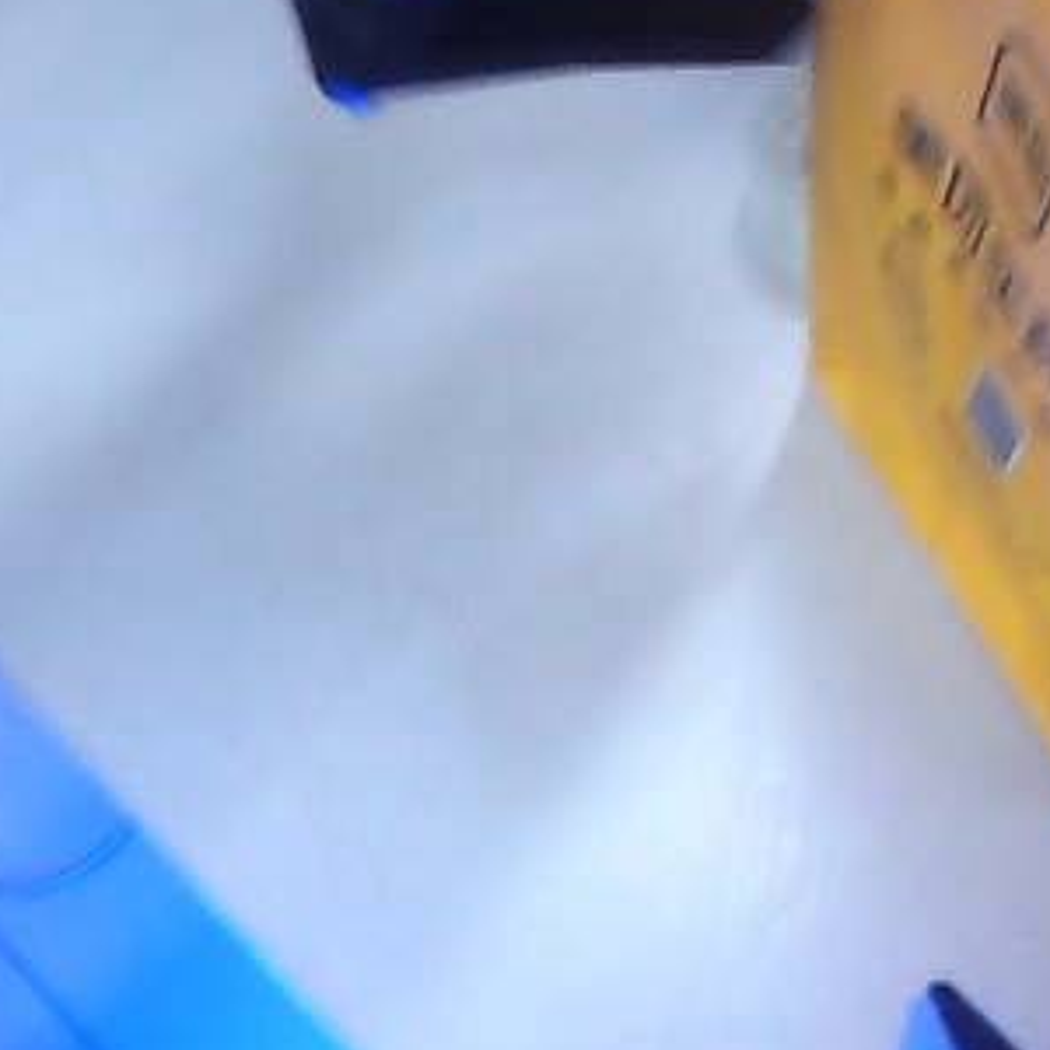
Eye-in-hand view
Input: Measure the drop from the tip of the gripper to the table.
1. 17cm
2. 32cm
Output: 1
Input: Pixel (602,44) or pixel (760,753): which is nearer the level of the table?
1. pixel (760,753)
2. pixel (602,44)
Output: 1
